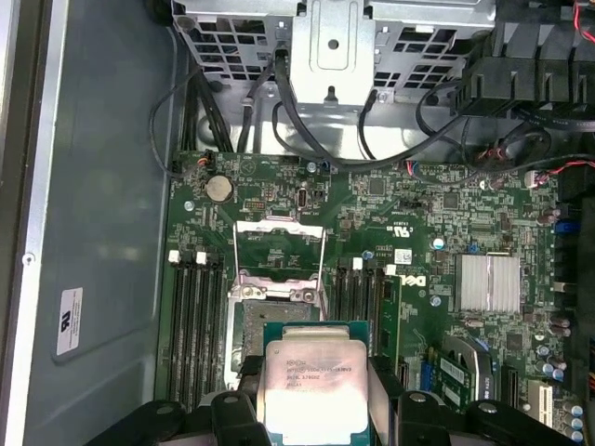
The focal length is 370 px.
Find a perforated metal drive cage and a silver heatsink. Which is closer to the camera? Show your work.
Perforated metal drive cage: pixel (403, 46), depth ≈ 24.1 cm
Silver heatsink: pixel (488, 279), depth ≈ 27.2 cm
Depths: 24.1 < 27.2
Closer to the camera: perforated metal drive cage
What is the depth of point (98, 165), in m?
0.185
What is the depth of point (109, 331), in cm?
21.4
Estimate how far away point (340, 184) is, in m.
0.290
